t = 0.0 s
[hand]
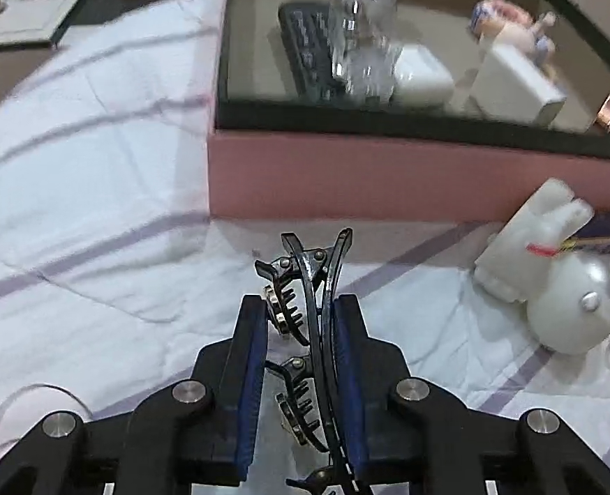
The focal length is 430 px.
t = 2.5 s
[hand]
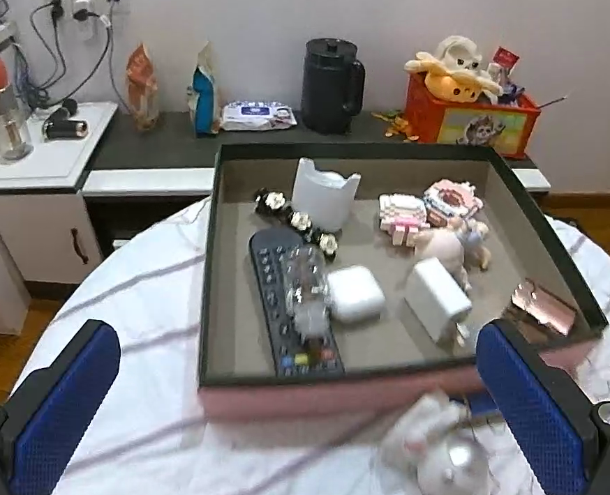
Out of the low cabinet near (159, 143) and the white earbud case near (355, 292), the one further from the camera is the low cabinet.
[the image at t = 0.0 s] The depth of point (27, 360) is 12.2 centimeters.
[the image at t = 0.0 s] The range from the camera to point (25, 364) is 12.1 centimeters.
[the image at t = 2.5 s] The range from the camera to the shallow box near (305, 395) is 23.9 centimeters.
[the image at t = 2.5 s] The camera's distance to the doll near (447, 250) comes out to 32.1 centimeters.
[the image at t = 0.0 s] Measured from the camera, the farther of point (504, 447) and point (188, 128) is point (188, 128).
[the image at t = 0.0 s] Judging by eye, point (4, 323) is 12.6 centimeters from the camera.
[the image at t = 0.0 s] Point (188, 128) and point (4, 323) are 12.0 centimeters apart.
